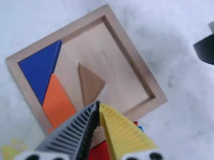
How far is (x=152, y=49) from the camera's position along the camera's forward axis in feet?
0.553

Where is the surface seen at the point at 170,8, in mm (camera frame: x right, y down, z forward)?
(73, -83, 175)

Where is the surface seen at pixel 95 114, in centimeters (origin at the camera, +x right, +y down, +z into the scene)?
(-0.9, 2.6, 11.8)

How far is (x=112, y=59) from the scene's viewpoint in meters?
0.165

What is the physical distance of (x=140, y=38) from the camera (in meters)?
0.170

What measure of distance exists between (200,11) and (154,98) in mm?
116

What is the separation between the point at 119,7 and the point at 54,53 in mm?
91

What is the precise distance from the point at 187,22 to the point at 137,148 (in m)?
0.158

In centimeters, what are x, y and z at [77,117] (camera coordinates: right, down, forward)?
(-2.1, 2.6, 10.5)

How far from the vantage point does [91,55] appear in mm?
165

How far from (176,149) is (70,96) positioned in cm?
12.4

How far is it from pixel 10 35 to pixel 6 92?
0.206 ft

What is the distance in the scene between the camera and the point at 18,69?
0.524ft

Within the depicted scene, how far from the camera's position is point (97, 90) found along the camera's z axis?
16.1 cm

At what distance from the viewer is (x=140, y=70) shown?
15.9cm

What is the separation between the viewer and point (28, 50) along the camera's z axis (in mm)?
162

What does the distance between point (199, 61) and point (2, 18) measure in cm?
22.6

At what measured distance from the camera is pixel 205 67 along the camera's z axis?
0.168m
